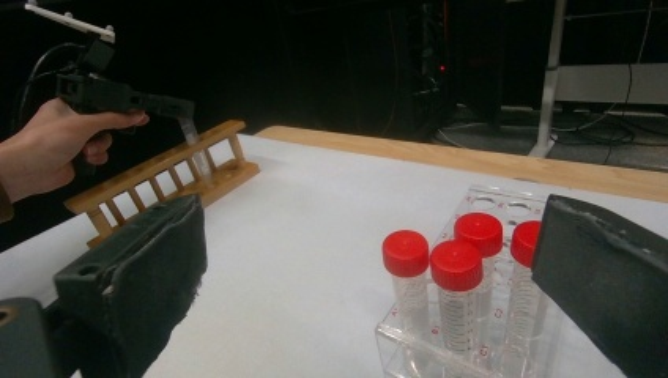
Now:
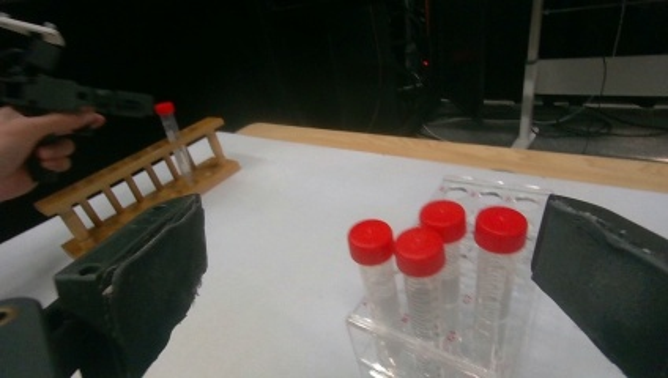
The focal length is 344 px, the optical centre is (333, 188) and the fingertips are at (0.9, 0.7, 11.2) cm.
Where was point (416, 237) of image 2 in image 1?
[453, 250]
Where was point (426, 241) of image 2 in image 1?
[463, 255]
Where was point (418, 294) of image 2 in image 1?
[452, 307]
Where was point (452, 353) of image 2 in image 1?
[484, 368]
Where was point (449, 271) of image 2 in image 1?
[483, 285]
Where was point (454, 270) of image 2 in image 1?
[488, 283]
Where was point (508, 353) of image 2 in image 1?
[539, 370]
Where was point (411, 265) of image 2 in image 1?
[448, 278]
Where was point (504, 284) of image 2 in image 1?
[539, 299]
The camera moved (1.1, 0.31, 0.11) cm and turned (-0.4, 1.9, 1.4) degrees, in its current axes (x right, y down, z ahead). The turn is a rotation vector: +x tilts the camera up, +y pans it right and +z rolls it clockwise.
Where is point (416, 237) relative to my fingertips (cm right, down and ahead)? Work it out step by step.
Match in image 1: (453, 250)
Lens distortion: small
With the camera's turn undone = (453, 250) rotated by (0.4, -1.9, -1.4) degrees = (442, 244)
Parallax in x = 442 - 416 = 26 px
Pixels from centre = 442 - 333 = 109 px
Depth = (focal length · move right - pixels from centre · move ahead) / parallax = (344 · 1.1 - 109 · 0.11) / 26 = (378.4 - 11.99) / 26 = 366.41 / 26 = 14.1 cm
Right of the camera = (x - centre x) · depth / focal length = (416 - 333) · 14.1 / 344 = 3.4 cm
Down from the camera = (y - centre y) · depth / focal length = (237 - 188) · 14.1 / 344 = 2.0 cm
Offset = (right, down, depth) - fingertips = (3.4, 2.0, 14.1) - (0.9, 0.7, 11.2) = (2.5, 1.3, 2.9) cm
Would the fingertips close on that exact spot? no
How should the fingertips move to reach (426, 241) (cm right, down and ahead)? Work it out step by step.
Match in image 1: (463, 255)
Lens distortion: small
With the camera's turn undone = (463, 255) rotated by (0.4, -1.9, -1.4) degrees = (452, 249)
Parallax in x = 452 - 426 = 26 px
Pixels from centre = 452 - 333 = 119 px
Depth = (focal length · move right - pixels from centre · move ahead) / parallax = (344 · 1.1 - 119 · 0.11) / 26 = (378.4 - 13.09) / 26 = 365.31 / 26 = 14.1 cm
Right of the camera = (x - centre x) · depth / focal length = (426 - 333) · 14.1 / 344 = 3.8 cm
Down from the camera = (y - centre y) · depth / focal length = (241 - 188) · 14.1 / 344 = 2.2 cm
Offset = (right, down, depth) - fingertips = (3.8, 2.2, 14.1) - (0.9, 0.7, 11.2) = (2.9, 1.5, 2.9) cm
Would the fingertips close on that exact spot? no
